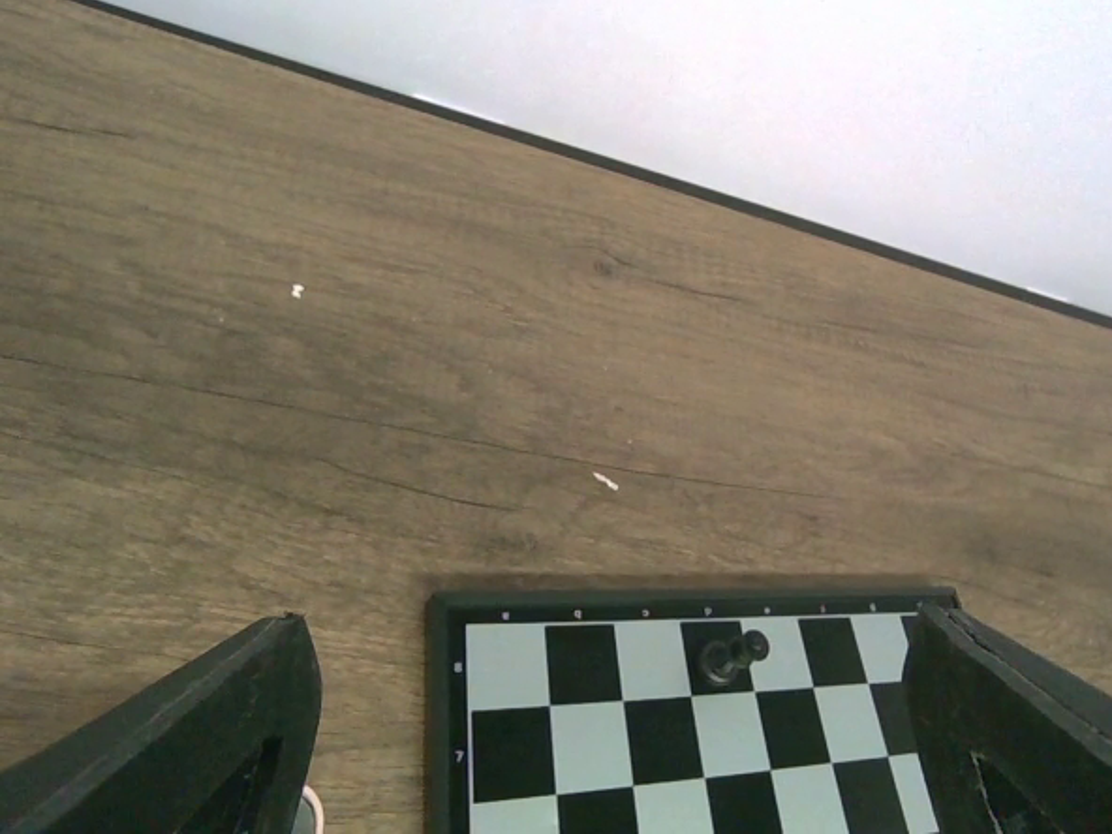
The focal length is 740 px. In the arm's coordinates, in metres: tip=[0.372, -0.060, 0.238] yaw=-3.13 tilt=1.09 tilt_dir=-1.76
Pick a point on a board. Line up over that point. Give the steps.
Board: at (577, 722)
Going straight down, the gripper lands at: (394, 816)
Offset right in the image ≈ 0.064 m
Offset up in the image ≈ 0.034 m
Image right, in the arm's axes = (cos(yaw), sin(yaw)) = (cos(-3.13), sin(-3.13)) = (-1.000, -0.012)
Image up, in the arm's axes = (-sin(yaw), cos(yaw)) = (0.012, -1.000)
Move = offset right · image right + offset up · image up = 0.064 · (-1.000, -0.012) + 0.034 · (0.012, -1.000) = (-0.064, -0.035) m
New position = tip + move = (0.372, -0.060) + (-0.064, -0.035) = (0.308, -0.095) m
Distance to move = √((-0.064)² + (-0.035)²) = 0.073 m
Lined up to begin with (within 0.02 m)? 0.073 ≥ 0.02, so no
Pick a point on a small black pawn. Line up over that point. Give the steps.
Small black pawn: at (724, 660)
Going straight down, the gripper lands at: (394, 816)
Offset right in the image ≈ 0.131 m
Offset up in the image ≈ 0.063 m
Image right, in the arm's axes = (cos(yaw), sin(yaw)) = (cos(-3.13), sin(-3.13)) = (-1.000, -0.012)
Image up, in the arm's axes = (-sin(yaw), cos(yaw)) = (0.012, -1.000)
Move = offset right · image right + offset up · image up = 0.131 · (-1.000, -0.012) + 0.063 · (0.012, -1.000) = (-0.130, -0.065) m
New position = tip + move = (0.372, -0.060) + (-0.130, -0.065) = (0.242, -0.125) m
Distance to move = √((-0.130)² + (-0.065)²) = 0.145 m
Lined up to begin with (within 0.02 m)? 0.145 ≥ 0.02, so no
